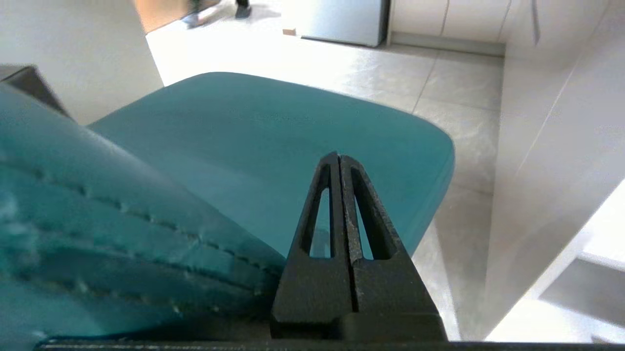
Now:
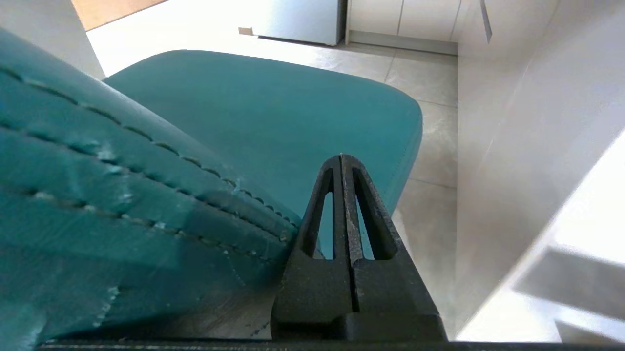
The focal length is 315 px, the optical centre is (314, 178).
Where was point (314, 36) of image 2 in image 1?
[356, 37]
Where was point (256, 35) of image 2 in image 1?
[299, 35]
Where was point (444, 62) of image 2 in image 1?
[489, 63]
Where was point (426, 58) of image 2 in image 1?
[470, 60]
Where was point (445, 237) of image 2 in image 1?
[478, 243]
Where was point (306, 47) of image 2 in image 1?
[347, 48]
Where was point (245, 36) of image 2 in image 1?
[288, 36]
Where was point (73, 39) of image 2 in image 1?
[135, 42]
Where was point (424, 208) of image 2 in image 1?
[457, 212]
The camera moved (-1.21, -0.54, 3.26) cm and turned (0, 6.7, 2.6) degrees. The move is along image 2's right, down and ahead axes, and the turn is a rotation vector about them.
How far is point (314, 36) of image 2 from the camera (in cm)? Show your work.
Same point in image 1: (356, 37)
Lens distortion: small
With the camera's turn undone = (356, 37) rotated by (0, -6.7, -2.6) degrees = (313, 37)
Parallax in x = 313 - 314 = -1 px, too small to triangulate
Estimated depth ≈ 198.7 cm
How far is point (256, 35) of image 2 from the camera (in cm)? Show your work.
Same point in image 1: (299, 35)
Lens distortion: small
With the camera's turn undone = (299, 35) rotated by (0, -6.7, -2.6) degrees = (255, 35)
Parallax in x = 255 - 256 = -1 px, too small to triangulate
Estimated depth ≈ 207.0 cm
